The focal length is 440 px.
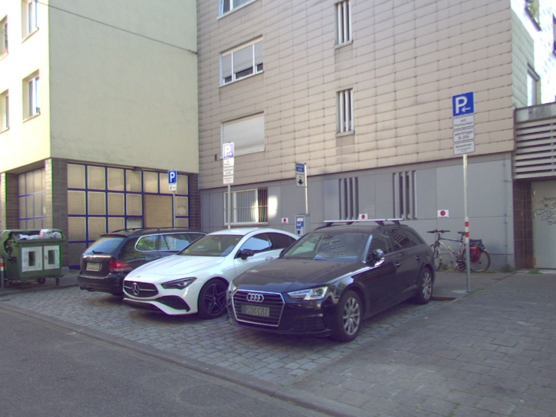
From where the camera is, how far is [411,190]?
1242cm

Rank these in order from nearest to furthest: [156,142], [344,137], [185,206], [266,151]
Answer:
[344,137], [266,151], [156,142], [185,206]

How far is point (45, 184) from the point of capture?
50.8 feet

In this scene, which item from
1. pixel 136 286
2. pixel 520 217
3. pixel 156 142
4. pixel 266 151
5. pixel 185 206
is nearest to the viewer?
pixel 136 286

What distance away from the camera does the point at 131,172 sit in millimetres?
16577

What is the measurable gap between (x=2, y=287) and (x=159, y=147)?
7.89 meters

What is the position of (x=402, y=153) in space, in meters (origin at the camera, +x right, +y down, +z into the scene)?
(3.53, -1.50, 12.53)

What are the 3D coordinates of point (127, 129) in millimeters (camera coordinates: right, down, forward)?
(-5524, -2807, 16208)

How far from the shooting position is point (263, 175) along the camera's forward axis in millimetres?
16060

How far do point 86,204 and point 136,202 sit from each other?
1.95m

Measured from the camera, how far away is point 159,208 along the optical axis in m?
27.2

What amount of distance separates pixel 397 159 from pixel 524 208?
3.49 m

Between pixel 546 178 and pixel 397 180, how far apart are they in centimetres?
364

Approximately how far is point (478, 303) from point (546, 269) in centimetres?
514

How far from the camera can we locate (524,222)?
37.1 ft

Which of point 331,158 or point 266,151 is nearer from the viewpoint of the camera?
point 331,158

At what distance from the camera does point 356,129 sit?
44.5 ft

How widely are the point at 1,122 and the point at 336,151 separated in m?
13.2

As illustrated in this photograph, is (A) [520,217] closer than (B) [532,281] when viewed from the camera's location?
No

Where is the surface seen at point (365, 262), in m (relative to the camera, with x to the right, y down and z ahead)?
(1.21, 0.73, 6.06)

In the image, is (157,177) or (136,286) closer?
(136,286)

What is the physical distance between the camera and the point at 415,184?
1250cm

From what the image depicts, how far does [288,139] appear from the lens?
50.4 ft
